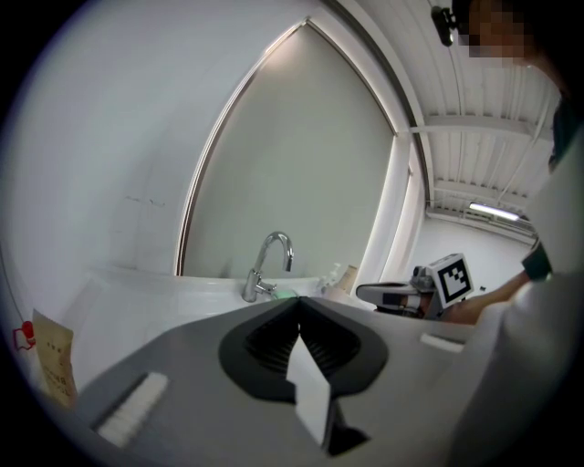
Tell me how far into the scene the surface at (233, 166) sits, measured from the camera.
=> 0.484 m from the camera.
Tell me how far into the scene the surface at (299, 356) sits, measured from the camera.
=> 0.292 m from the camera.
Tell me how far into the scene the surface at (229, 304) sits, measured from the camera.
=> 0.363 m from the camera.
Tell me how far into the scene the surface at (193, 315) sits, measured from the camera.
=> 0.273 m from the camera.
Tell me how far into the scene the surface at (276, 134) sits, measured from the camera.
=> 0.548 m from the camera.
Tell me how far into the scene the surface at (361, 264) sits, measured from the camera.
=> 1.400 m from the camera.
